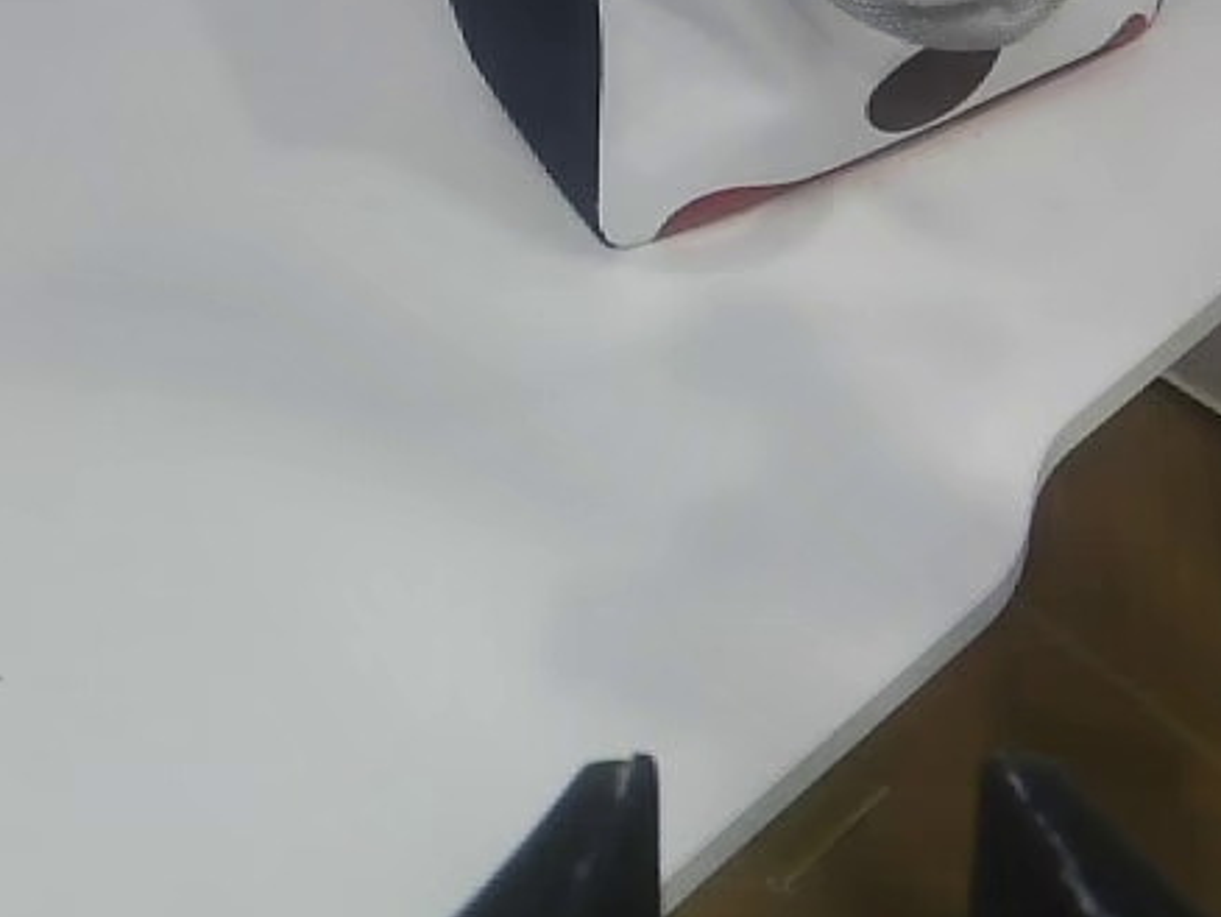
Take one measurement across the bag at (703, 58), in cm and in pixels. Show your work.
Physical size: about 21.8 cm
Opposite edges: (472, 58), (1088, 58)
Size in pixels = 1088 - 472 = 616 px
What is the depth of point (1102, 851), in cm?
9.8
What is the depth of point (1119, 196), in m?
0.461
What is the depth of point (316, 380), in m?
0.436
